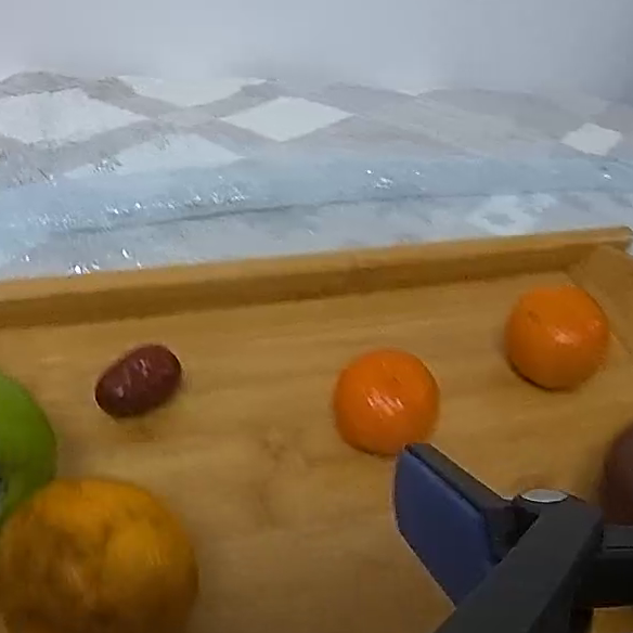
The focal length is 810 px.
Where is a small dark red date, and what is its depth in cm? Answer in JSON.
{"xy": [141, 380], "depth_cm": 27.3}
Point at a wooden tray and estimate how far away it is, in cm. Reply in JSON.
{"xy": [310, 581], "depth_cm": 23.0}
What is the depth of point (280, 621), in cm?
21.9
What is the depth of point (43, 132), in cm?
48.9
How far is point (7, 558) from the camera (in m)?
0.19
